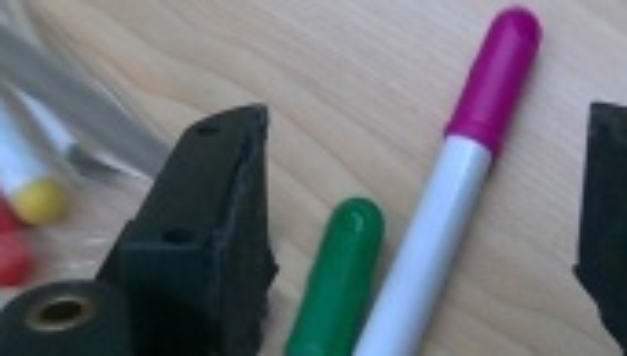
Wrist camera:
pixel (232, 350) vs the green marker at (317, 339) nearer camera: pixel (232, 350)
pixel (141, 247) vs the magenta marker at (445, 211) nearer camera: pixel (141, 247)
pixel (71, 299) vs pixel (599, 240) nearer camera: pixel (71, 299)
